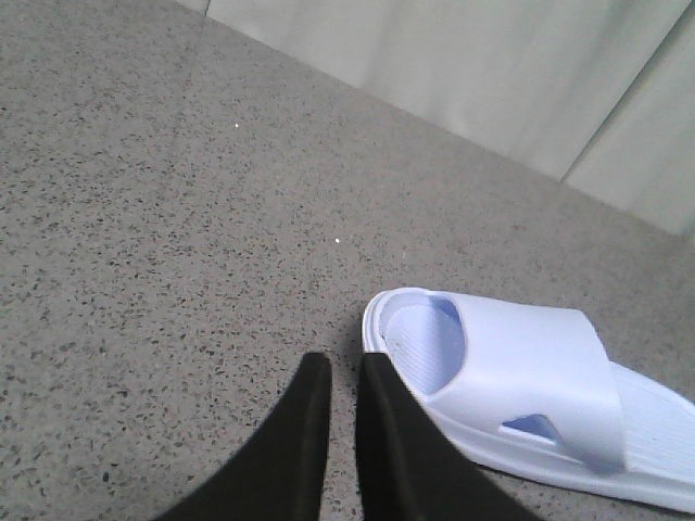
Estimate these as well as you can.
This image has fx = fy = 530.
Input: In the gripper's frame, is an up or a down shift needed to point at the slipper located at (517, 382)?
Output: down
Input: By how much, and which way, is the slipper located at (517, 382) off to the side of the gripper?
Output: right: 8.2 centimetres
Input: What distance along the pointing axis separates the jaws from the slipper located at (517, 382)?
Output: 11.6 centimetres
